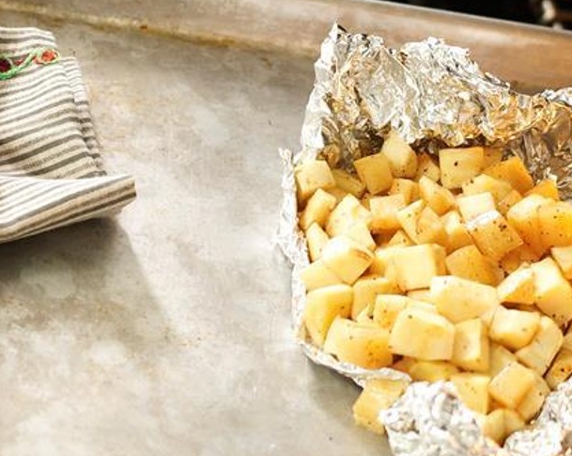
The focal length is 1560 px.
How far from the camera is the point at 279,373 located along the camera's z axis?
0.87 metres

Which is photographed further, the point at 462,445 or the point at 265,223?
the point at 265,223

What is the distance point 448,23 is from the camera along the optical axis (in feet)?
3.57

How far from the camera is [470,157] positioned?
99 cm

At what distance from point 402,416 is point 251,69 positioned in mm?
330

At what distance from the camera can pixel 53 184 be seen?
0.90m

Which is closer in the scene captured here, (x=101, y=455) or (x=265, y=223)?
(x=101, y=455)

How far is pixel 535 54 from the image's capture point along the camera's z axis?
1.09m

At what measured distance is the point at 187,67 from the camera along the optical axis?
1.05m

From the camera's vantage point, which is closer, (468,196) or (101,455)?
(101,455)

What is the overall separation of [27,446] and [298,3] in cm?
41

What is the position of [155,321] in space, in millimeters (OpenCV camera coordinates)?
(-72, 52, 881)

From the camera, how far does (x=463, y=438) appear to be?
2.62ft

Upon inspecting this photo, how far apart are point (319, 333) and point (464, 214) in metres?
0.14

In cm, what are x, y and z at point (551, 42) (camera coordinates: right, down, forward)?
(19, -13, 109)

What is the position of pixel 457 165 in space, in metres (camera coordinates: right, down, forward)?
(0.11, -0.04, 0.99)

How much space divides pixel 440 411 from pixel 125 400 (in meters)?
0.17

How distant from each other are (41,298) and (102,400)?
85 mm

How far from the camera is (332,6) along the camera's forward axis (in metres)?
1.08

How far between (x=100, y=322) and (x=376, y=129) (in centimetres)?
23

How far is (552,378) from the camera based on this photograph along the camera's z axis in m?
0.89
